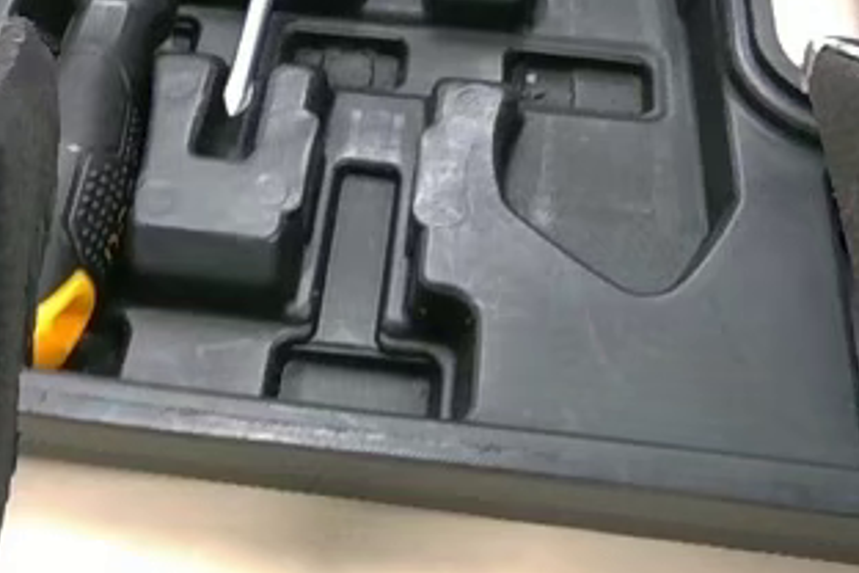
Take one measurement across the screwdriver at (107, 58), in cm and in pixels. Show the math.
Actual size ≈ 1.6 cm
Edges: (63, 49), (148, 68)
Size in pixels = √((148 − 63)² + (68 − 49)²) = 87 px
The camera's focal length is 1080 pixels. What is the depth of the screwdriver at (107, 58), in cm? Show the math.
Depth = focal length × actual size / size in pixels = 1080 × 1.6 / 87 = 19.9 cm
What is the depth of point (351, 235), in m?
0.192
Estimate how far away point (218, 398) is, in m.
0.156
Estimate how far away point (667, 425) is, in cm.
15.6
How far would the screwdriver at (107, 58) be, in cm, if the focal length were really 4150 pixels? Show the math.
Depth = focal length × actual size / size in pixels = 4150 × 1.6 / 87 = 76.3 cm
